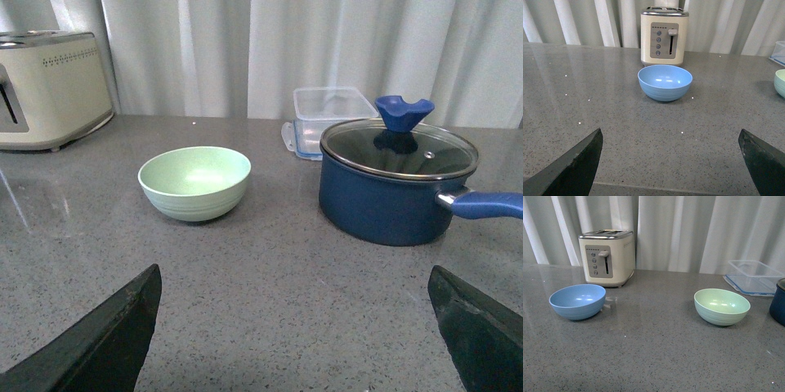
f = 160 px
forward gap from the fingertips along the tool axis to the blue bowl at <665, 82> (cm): 35.9
